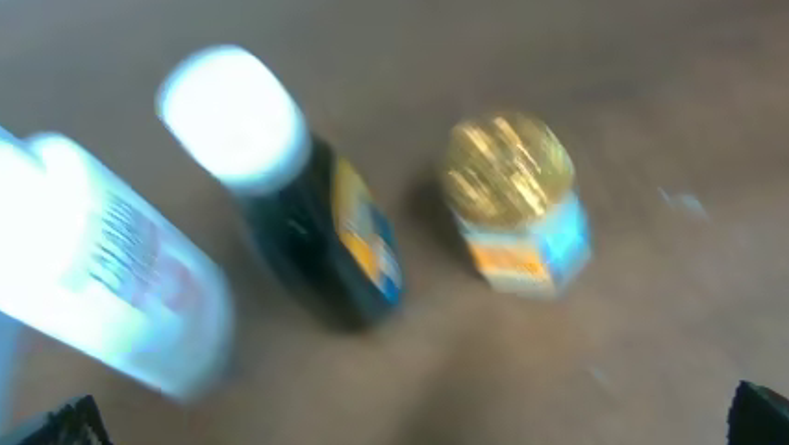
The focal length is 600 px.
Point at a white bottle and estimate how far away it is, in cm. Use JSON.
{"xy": [84, 256], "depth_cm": 18.0}
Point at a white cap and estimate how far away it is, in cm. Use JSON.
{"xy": [234, 117], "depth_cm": 15.3}
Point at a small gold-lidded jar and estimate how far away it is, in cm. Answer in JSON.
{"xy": [515, 203], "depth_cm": 18.4}
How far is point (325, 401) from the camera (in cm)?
22.3
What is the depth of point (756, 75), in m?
0.242
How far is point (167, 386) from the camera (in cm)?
22.6
